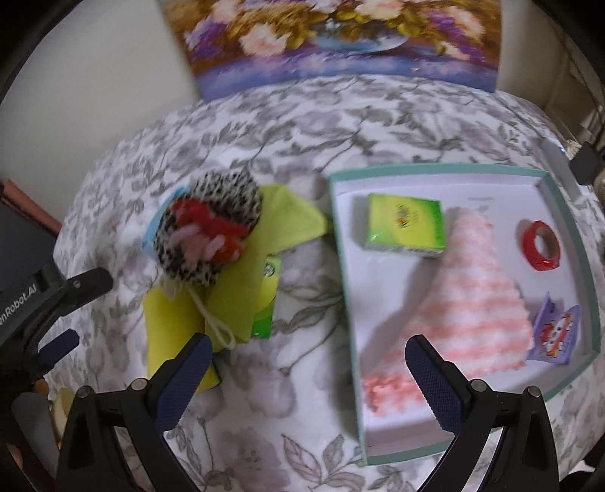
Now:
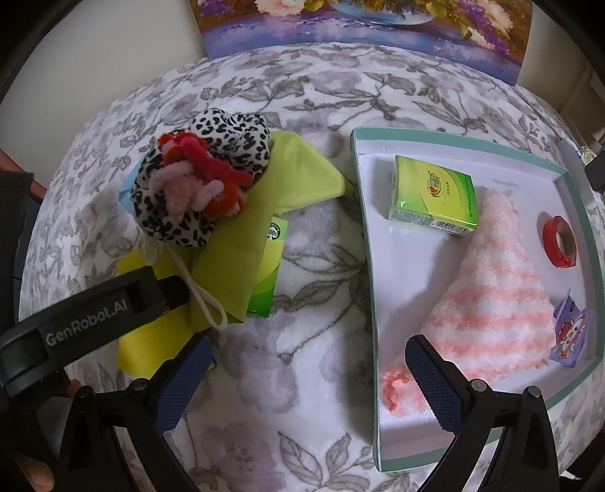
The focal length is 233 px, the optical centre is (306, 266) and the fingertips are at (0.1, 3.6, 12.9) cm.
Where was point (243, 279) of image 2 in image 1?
[246, 308]
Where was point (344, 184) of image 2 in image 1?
[326, 224]
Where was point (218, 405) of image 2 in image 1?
[231, 413]
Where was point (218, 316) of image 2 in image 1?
[228, 338]
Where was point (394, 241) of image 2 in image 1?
[371, 269]
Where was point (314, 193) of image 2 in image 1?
[300, 235]
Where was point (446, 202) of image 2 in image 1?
[414, 230]
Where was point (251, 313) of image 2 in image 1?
[255, 336]
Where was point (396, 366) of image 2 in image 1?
[374, 375]
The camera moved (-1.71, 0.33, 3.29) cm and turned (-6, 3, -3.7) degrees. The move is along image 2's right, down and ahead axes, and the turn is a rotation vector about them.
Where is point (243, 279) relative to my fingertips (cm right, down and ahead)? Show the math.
Same point in image 1: (246, 308)
Lens distortion: too large to triangulate
Depth by eye ≈ 12.1 cm
Right of the camera = (x − centre x) × depth ÷ focal length = (243 − 306) × 12.1 ÷ 233 = -3.3 cm
Down from the camera = (y − centre y) × depth ÷ focal length = (279 − 266) × 12.1 ÷ 233 = 0.7 cm
Offset = (right, down, depth) − fingertips = (-3.3, 0.7, 12.1) − (0.1, 3.6, 12.9) = (-3.4, -2.9, -0.8) cm
Would the fingertips close on that exact spot? no
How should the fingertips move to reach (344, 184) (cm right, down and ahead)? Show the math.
Same point in image 1: (326, 224)
Lens distortion: too large to triangulate
Depth by eye ≈ 15.1 cm
Right of the camera ≈ 2.6 cm
Down from the camera ≈ -5.6 cm
Offset = (right, down, depth) − fingertips = (2.6, -5.6, 15.1) − (0.1, 3.6, 12.9) = (2.5, -9.2, 2.2) cm
Would the fingertips close on that exact spot? no
